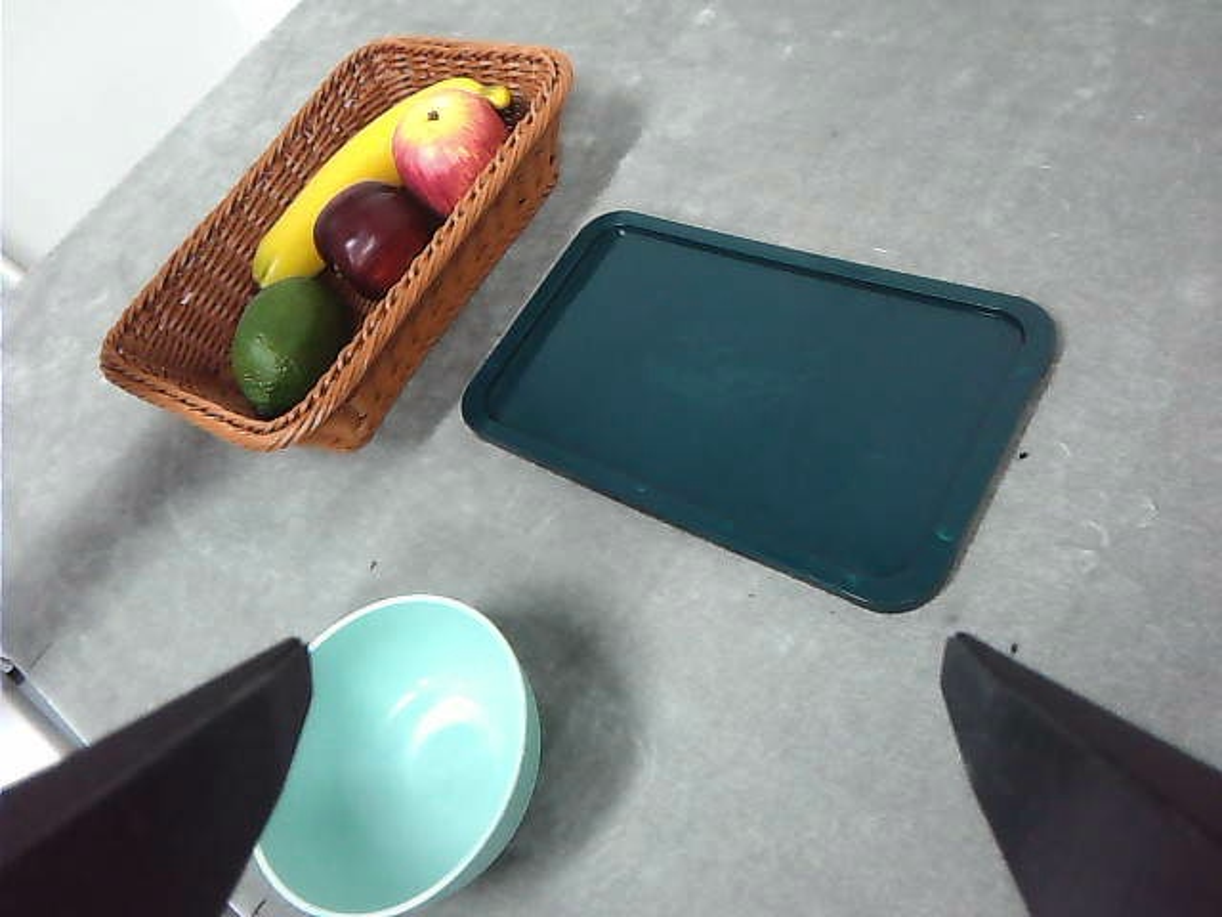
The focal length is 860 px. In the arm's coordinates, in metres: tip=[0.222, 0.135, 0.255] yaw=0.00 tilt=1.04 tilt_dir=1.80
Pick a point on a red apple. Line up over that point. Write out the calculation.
Red apple: pixel (447, 138)
Going straight down, the gripper lands at: (857, 911)
Gap right in the image ≈ -0.156 m
Gap up in the image ≈ 0.379 m
Image right, in the arm's axes = (cos(yaw), sin(yaw)) = (cos(0.00), sin(0.00)) = (1.000, 0.000)
Image up, in the arm's axes = (-sin(yaw), cos(yaw)) = (0.000, 1.000)
Move = gap right · image right + gap up · image up = -0.156 · (1.000, 0.000) + 0.379 · (0.000, 1.000) = (-0.156, 0.379) m
Target = tip + move = (0.222, 0.135) + (-0.156, 0.379) = (0.066, 0.514) m
Distance to move = √((-0.156)² + 0.379²) = 0.410 m
Lined up already (within 0.02 m)? 0.410 ≥ 0.02, so no
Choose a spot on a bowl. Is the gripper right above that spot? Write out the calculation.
Bowl: pixel (409, 784)
Going straight down, the gripper lands at: (857, 911)
Gap right in the image ≈ -0.179 m
Gap up in the image ≈ 0.054 m
Image right, in the arm's axes = (cos(yaw), sin(yaw)) = (cos(0.00), sin(0.00)) = (1.000, 0.000)
Image up, in the arm's axes = (-sin(yaw), cos(yaw)) = (0.000, 1.000)
Move = gap right · image right + gap up · image up = -0.179 · (1.000, 0.000) + 0.054 · (0.000, 1.000) = (-0.179, 0.054) m
Target = tip + move = (0.222, 0.135) + (-0.179, 0.054) = (0.043, 0.189) m
Distance to move = √((-0.179)² + 0.054²) = 0.187 m
Lined up (within 0.02 m)? 0.187 ≥ 0.02, so no
